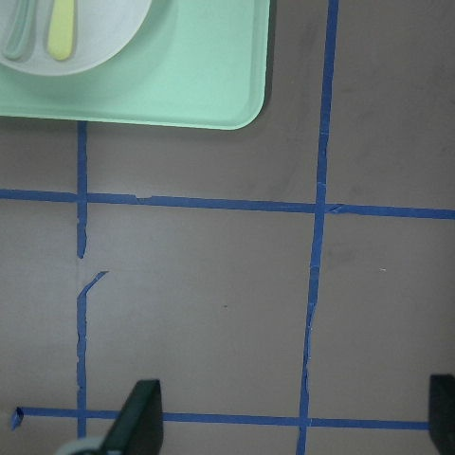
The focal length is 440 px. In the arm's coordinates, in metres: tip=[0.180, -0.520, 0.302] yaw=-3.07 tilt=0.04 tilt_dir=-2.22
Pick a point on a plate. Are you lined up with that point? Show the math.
Plate: at (107, 23)
Going straight down, the gripper lands at: (266, 263)
Offset right in the image: about -0.149 m
Offset up in the image: about 0.239 m
Image right, in the arm's axes = (cos(yaw), sin(yaw)) = (cos(-3.07), sin(-3.07)) = (-0.997, -0.072)
Image up, in the arm's axes = (-sin(yaw), cos(yaw)) = (0.072, -0.997)
Move = offset right * image right + offset up * image up = -0.149 * (-0.997, -0.072) + 0.239 * (0.072, -0.997) = (0.166, -0.228) m
New position = tip + move = (0.180, -0.520) + (0.166, -0.228) = (0.346, -0.748) m
Length of the move = sqrt(0.166^2 + (-0.228)^2) = 0.282 m
Lined up (within 0.02 m)? 0.282 >= 0.02, so no
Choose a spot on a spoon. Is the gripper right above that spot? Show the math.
Spoon: at (61, 38)
Going straight down, the gripper lands at: (266, 263)
Offset right in the image: about -0.193 m
Offset up in the image: about 0.225 m
Image right, in the arm's axes = (cos(yaw), sin(yaw)) = (cos(-3.07), sin(-3.07)) = (-0.997, -0.072)
Image up, in the arm's axes = (-sin(yaw), cos(yaw)) = (0.072, -0.997)
Move = offset right * image right + offset up * image up = -0.193 * (-0.997, -0.072) + 0.225 * (0.072, -0.997) = (0.209, -0.210) m
New position = tip + move = (0.180, -0.520) + (0.209, -0.210) = (0.389, -0.730) m
Length of the move = sqrt(0.209^2 + (-0.210)^2) = 0.296 m
Lined up (within 0.02 m)? 0.296 >= 0.02, so no
